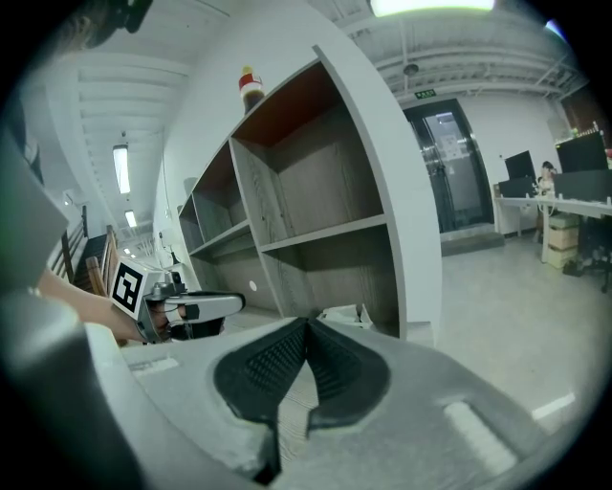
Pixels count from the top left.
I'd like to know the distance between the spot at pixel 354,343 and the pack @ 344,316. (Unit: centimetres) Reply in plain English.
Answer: approx 27.0 cm
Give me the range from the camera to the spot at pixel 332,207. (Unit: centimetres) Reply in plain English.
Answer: The depth is 32.5 cm.
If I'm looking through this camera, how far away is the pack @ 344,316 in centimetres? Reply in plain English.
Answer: Its depth is about 30.8 cm.
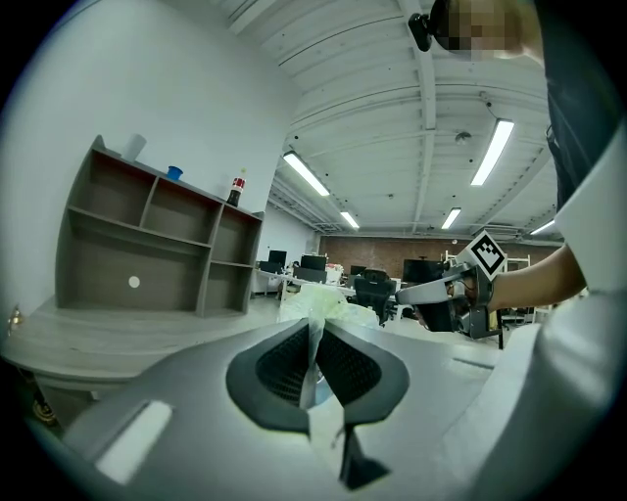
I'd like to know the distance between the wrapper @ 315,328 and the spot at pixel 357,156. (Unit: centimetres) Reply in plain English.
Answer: approx 269.4 cm
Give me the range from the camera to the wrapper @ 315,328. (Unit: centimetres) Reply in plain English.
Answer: The depth is 9.5 cm.
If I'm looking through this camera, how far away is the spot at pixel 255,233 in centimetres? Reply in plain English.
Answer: Its depth is about 85.1 cm.
